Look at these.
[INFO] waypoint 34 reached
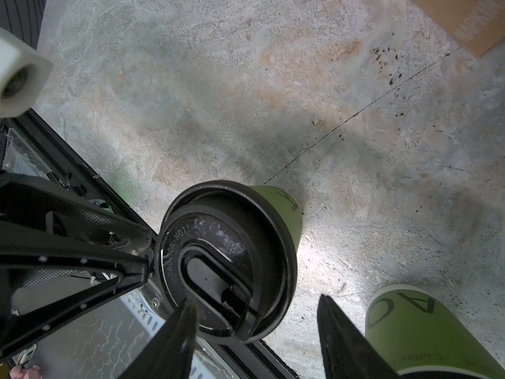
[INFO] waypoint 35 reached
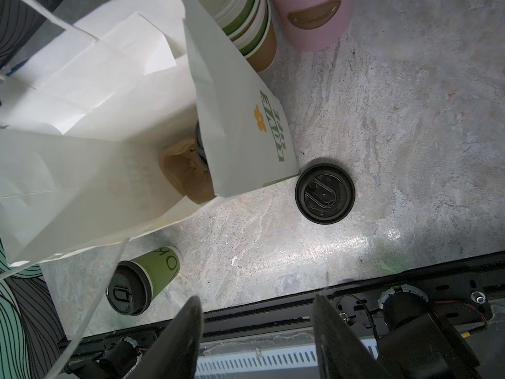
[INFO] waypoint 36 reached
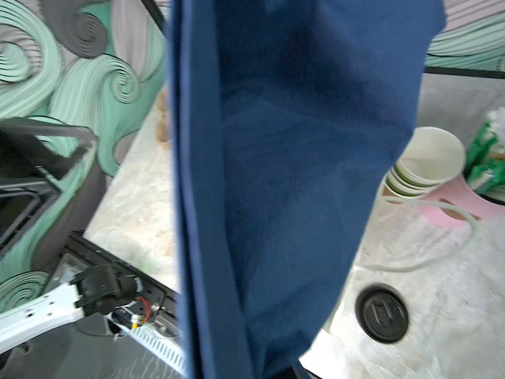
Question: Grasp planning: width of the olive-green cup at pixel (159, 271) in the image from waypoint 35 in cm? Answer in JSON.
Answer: {"result_cm": 8.1}

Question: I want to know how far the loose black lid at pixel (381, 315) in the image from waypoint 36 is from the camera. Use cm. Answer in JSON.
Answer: {"result_cm": 39.5}

